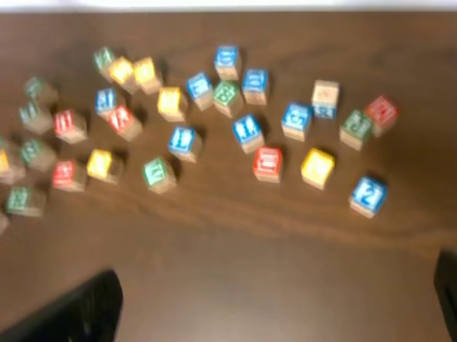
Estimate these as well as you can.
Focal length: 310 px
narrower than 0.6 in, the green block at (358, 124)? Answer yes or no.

no

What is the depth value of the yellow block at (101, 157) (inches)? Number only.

16.5

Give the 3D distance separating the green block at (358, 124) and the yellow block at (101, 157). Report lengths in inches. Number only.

13.5

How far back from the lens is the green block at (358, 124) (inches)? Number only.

15.0

